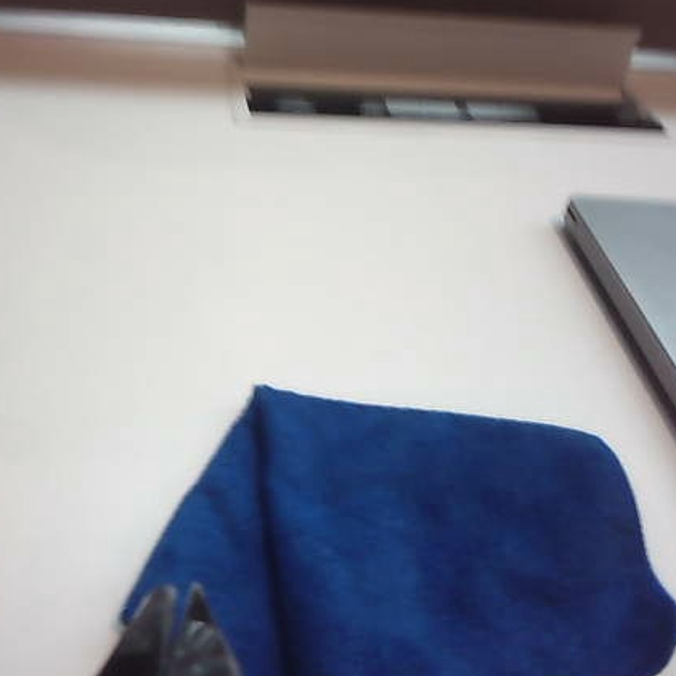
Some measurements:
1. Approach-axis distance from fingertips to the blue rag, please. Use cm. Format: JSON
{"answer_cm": 15.2}
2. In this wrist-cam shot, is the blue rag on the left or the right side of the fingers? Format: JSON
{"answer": "right"}
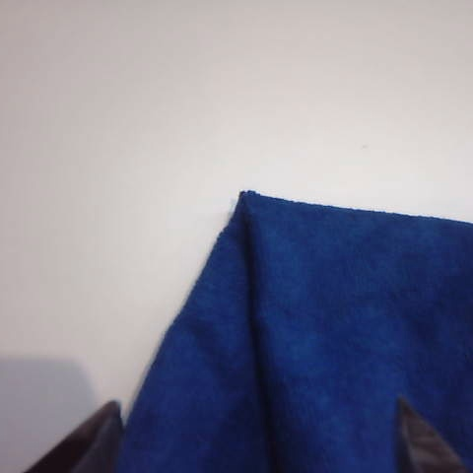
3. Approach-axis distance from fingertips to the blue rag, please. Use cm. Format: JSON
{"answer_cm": 8.6}
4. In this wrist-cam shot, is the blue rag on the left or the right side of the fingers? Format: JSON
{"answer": "right"}
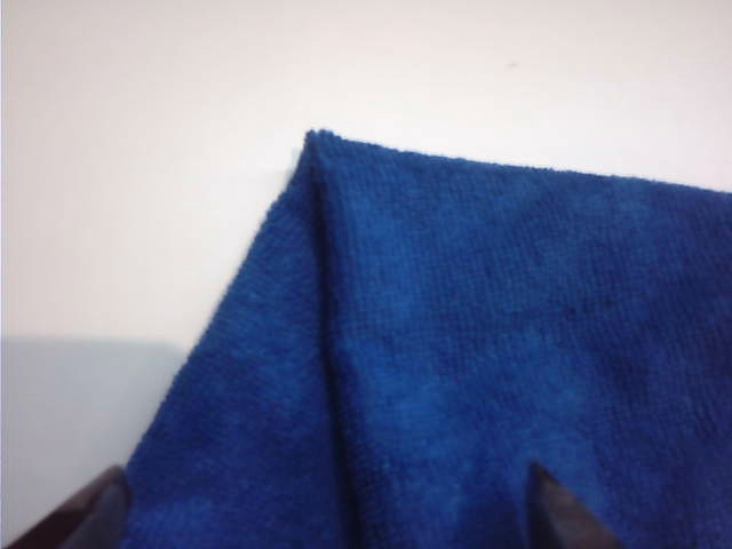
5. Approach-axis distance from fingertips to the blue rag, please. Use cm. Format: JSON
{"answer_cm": 4.0}
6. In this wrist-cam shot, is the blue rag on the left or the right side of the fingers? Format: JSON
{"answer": "right"}
